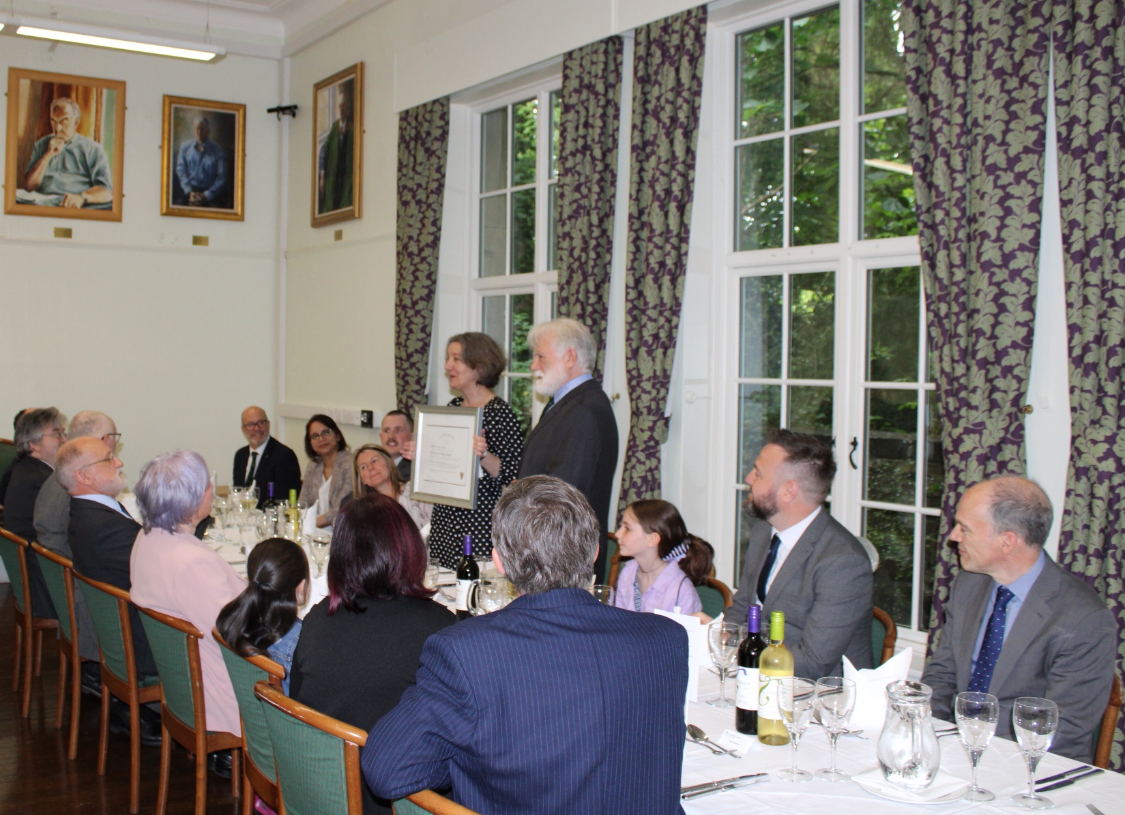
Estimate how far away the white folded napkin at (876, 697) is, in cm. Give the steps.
Edge pixels: (911, 647), (850, 728)
True size parallel to the image plane: about 26.5 cm
Size in the image = sqrt((911 - 850)^2 + (728 - 647)^2) = 101 px
Focal length: about 980 px
Depth = focal length * true size / size in the image = 980 * 26.5 / 101 = 257.1 cm
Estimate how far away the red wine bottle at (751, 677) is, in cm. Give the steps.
Edge pixels: (758, 605), (742, 733)
True size parallel to the image plane: about 33.9 cm
Size in the image = sqrt((758 - 742)^2 + (733 - 605)^2) = 129 px
Depth = focal length * true size / size in the image = 980 * 33.9 / 129 = 257.5 cm
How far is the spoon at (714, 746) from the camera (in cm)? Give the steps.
Edge pixels: (686, 728), (739, 756)
True size parallel to the image plane: about 15.6 cm
Size in the image = sqrt((739 - 686)^2 + (756 - 728)^2) = 60 px
Depth = focal length * true size / size in the image = 980 * 15.6 / 60 = 254.8 cm
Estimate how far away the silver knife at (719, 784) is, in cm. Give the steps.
Edge pixels: (680, 794), (768, 775)
True size parallel to the image plane: about 20.5 cm
Size in the image = sqrt((768 - 680)^2 + (794 - 775)^2) = 90 px
Depth = focal length * true size / size in the image = 980 * 20.5 / 90 = 223.2 cm
